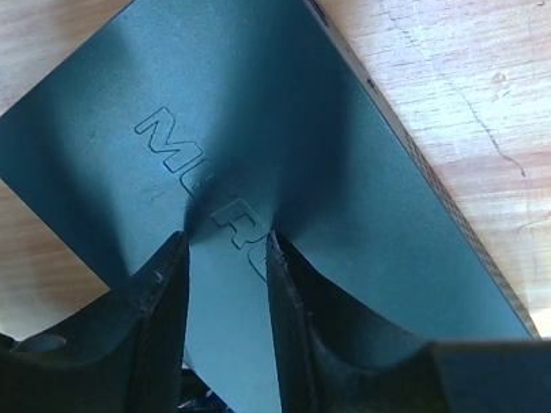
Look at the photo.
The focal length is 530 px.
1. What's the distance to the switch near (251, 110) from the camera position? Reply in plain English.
Estimated at 13.1 cm.
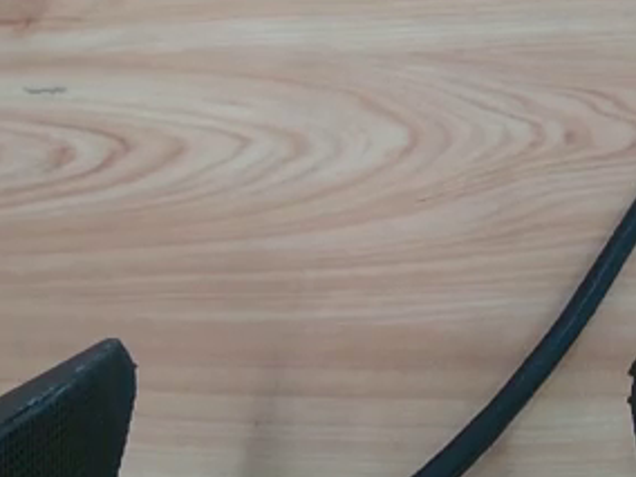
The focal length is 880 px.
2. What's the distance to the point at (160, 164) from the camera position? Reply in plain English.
Estimated at 25.8 cm.
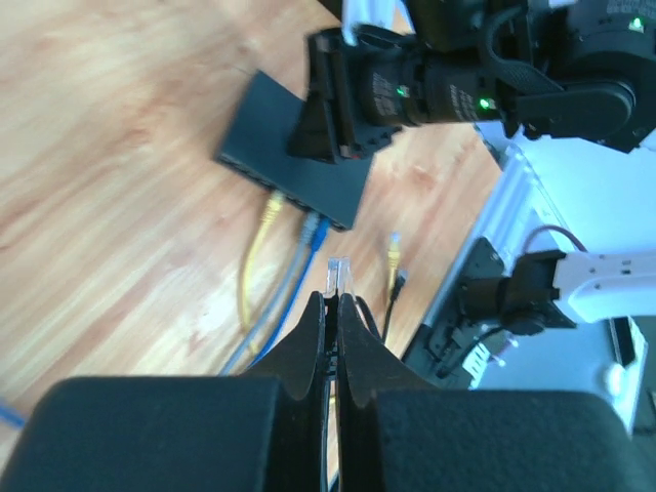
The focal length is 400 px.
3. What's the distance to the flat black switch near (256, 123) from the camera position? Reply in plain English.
Estimated at 38.0 cm.
